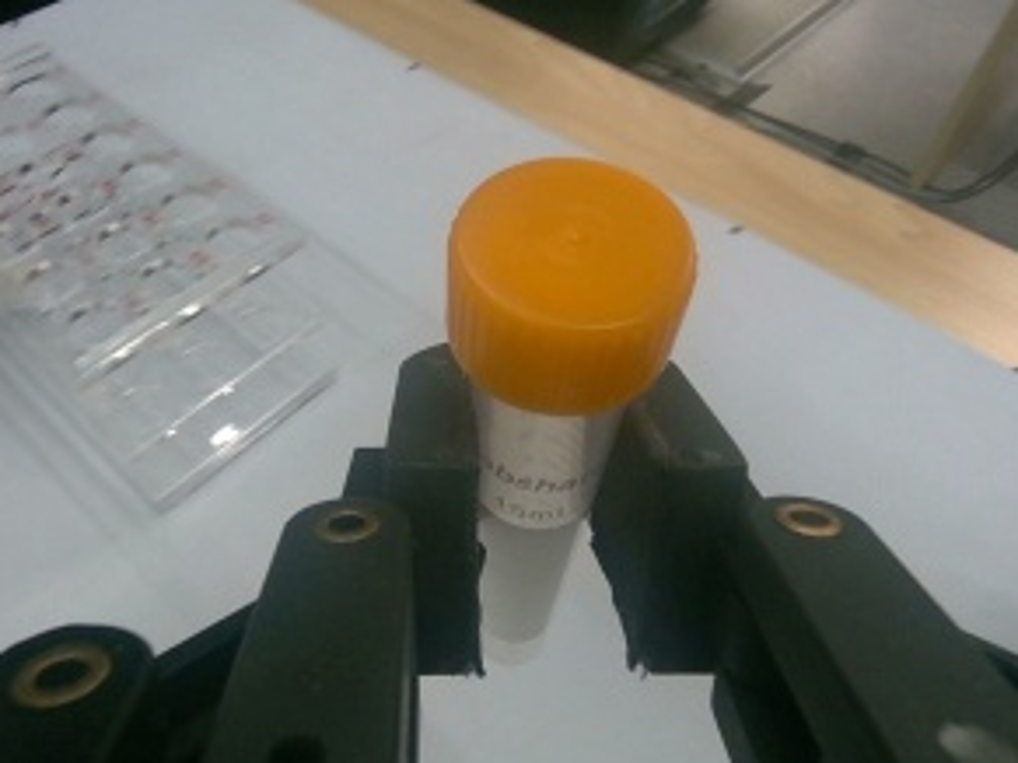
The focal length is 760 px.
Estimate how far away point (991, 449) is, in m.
0.277
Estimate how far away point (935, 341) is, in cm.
30.7
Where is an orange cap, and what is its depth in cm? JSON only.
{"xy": [568, 239], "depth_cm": 5.9}
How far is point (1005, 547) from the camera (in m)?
0.254
